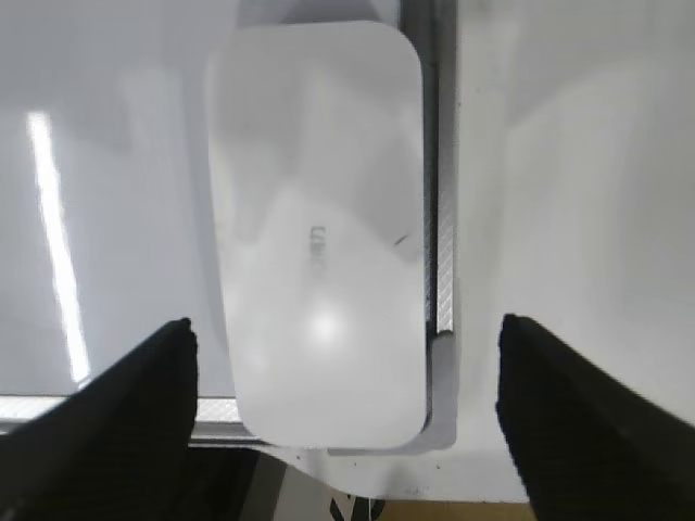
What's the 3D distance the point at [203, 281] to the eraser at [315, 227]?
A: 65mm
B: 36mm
A
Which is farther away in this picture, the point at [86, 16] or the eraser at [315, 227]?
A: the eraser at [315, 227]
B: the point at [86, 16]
B
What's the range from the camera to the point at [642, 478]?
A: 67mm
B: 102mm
A
